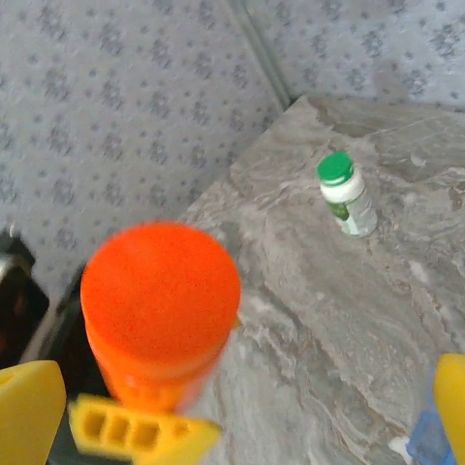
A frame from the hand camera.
If the two vertical halves of the frame changed places, would the part of the box at (422, 441) be found to the right of the centre line?
no
To keep clear of the white bottle at (347, 197), should the operator jog the gripper to the right or left, as seen in the camera image?
left
